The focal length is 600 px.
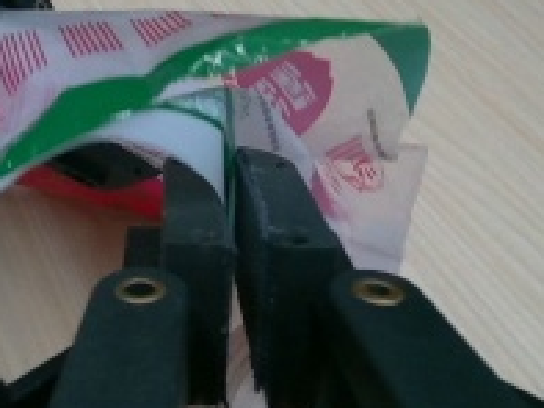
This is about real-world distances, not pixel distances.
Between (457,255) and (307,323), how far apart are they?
0.797 feet

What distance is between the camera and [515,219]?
1.091ft

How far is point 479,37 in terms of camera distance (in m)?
0.423

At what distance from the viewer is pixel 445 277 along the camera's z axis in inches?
11.74

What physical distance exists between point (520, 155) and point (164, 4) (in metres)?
0.225

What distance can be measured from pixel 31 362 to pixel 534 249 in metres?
0.244

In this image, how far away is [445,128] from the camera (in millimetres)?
360

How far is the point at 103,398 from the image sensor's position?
0.177ft

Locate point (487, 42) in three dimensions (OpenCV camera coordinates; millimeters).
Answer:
(141, -109, 421)

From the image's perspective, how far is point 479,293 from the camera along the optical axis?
0.978ft

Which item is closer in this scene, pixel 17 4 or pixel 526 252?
pixel 17 4

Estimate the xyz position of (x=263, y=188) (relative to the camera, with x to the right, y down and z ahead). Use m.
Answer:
(-0.002, -0.002, 0.092)

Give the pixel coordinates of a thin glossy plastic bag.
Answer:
(169, 89)

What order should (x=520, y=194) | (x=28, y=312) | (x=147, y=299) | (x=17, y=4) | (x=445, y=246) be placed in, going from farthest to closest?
(x=520, y=194)
(x=445, y=246)
(x=28, y=312)
(x=17, y=4)
(x=147, y=299)

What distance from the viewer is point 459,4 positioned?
443 mm

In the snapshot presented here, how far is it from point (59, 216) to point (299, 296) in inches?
7.99

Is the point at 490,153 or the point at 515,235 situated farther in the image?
the point at 490,153

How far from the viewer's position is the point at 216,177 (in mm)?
96
